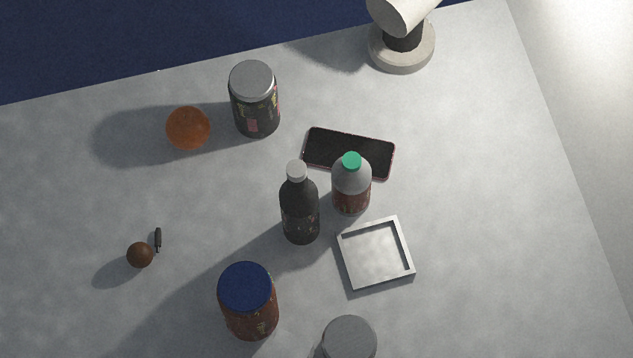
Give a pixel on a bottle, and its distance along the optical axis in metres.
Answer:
(351, 184), 1.601 metres

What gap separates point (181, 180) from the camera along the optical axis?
1736mm

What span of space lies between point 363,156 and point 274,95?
0.19m

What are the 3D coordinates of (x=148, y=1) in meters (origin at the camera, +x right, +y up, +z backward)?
(-0.423, 0.447, -2.630)

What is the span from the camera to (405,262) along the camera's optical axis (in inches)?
65.59

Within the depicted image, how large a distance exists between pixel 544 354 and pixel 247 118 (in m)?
0.60

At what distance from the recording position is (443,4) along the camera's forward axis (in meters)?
2.61

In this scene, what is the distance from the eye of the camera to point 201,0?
103.49 inches

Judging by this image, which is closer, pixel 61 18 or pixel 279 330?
pixel 279 330

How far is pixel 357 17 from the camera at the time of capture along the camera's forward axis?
2599 millimetres

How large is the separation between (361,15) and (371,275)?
43.27 inches

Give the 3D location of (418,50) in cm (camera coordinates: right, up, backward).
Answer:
(17.5, 22.1, -179.2)

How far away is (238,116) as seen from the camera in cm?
170.7

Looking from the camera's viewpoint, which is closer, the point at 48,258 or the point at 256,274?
the point at 256,274

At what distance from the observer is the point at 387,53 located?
1.79 meters

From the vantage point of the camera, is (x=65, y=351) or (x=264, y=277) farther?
(x=65, y=351)

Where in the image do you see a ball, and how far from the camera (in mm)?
[139, 254], 1639 mm

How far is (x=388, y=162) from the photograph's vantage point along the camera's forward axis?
173.3 cm

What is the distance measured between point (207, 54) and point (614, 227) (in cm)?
126.6
